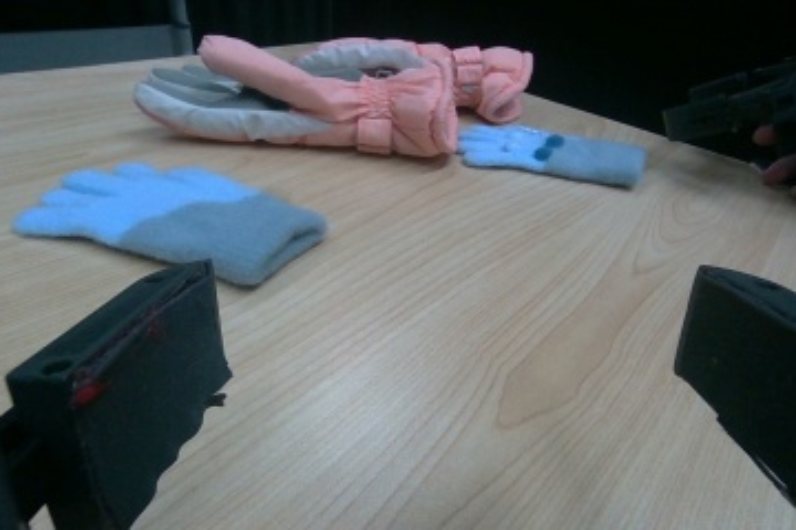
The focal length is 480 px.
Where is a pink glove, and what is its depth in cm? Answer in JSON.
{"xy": [383, 115], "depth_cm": 30.2}
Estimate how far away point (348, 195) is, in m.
0.275
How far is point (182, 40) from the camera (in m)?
1.578
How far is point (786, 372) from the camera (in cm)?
6.8
